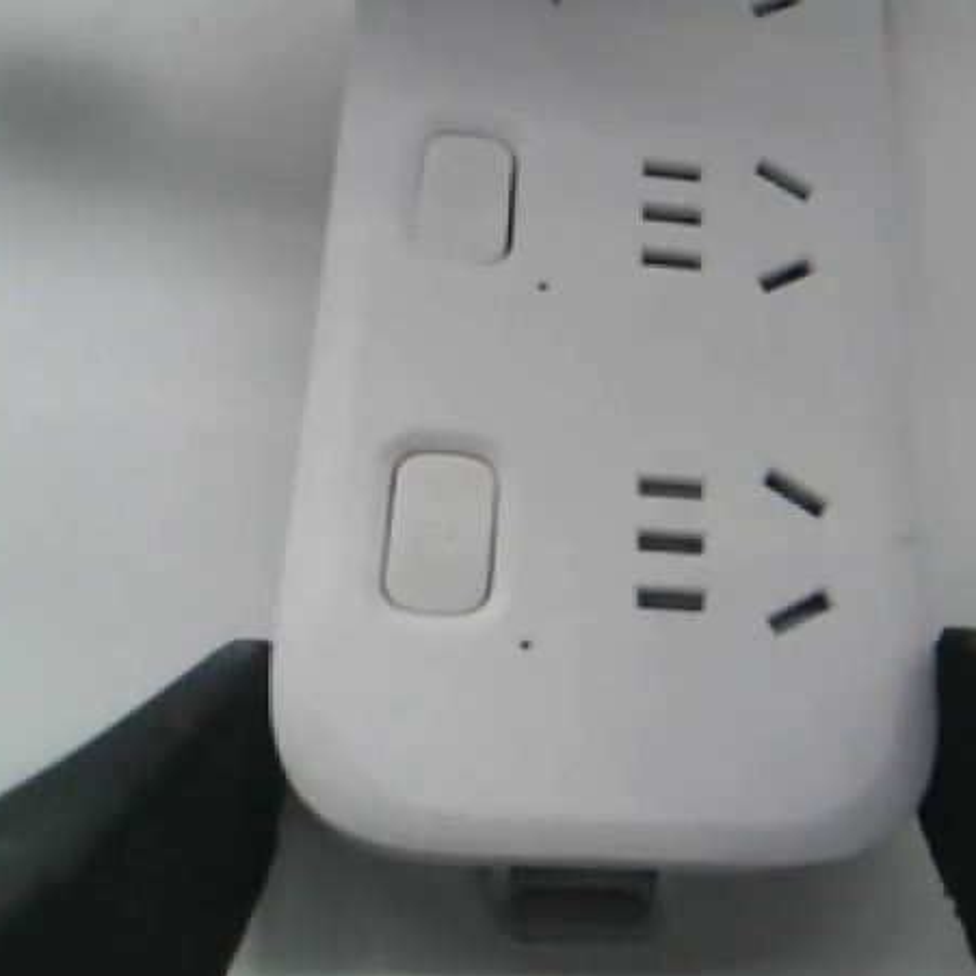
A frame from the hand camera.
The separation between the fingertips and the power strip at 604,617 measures 18 mm.
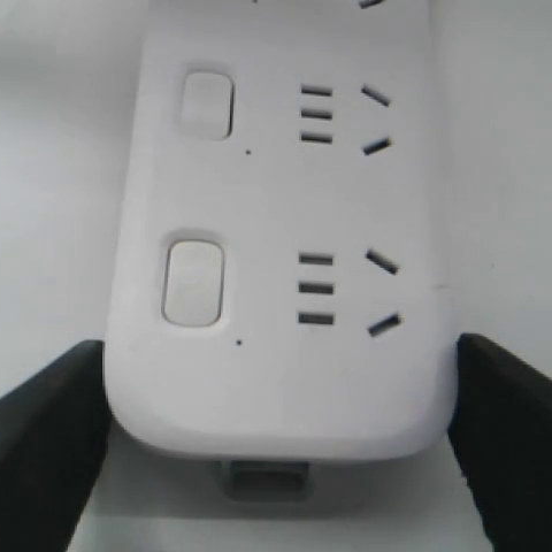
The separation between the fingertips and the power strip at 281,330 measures 17 mm.
